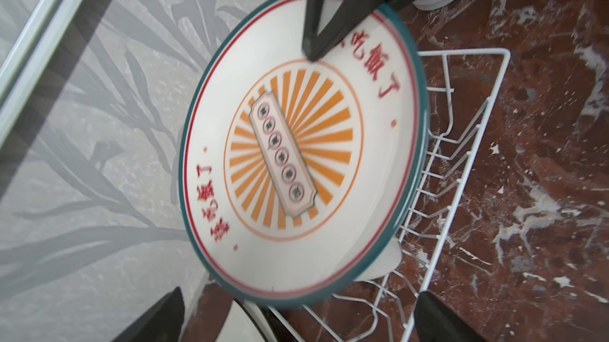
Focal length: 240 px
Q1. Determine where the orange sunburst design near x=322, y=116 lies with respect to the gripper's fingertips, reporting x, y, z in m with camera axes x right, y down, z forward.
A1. (0.017, -0.083, 0.072)

